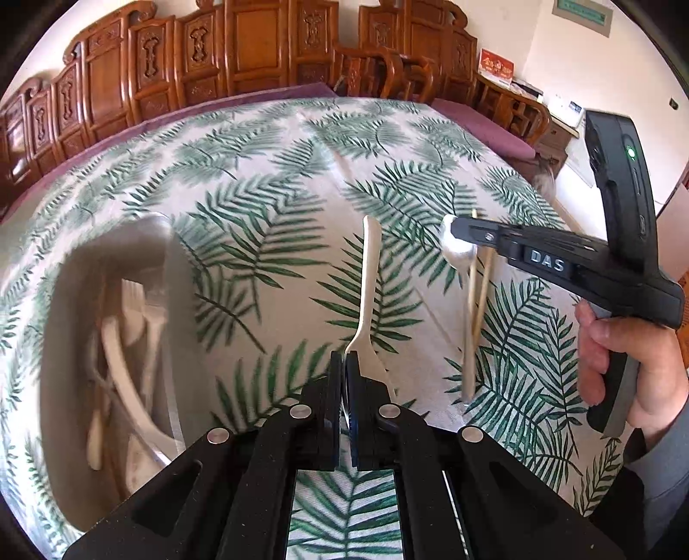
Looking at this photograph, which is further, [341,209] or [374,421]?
[341,209]

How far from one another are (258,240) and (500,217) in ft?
0.937

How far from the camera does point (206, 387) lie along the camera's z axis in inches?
5.74

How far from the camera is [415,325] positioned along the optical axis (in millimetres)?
189

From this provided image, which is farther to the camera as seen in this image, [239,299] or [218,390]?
[239,299]

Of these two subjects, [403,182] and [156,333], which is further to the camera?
[403,182]

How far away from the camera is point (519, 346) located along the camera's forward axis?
0.613 ft

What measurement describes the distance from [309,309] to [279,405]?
0.071 m

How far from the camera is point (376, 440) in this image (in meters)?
0.071

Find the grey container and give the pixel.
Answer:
[121,345]

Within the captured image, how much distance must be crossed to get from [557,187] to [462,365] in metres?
1.845

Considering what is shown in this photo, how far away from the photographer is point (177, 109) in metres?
0.751

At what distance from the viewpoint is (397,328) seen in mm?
186

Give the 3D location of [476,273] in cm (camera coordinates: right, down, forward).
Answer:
(12.4, -1.9, 22.5)

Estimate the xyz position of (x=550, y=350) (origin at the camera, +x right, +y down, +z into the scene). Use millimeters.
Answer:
(191, 53, 187)

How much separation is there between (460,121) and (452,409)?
3.298 ft

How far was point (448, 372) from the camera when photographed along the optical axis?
171 mm

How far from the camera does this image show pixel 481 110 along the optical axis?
1046mm
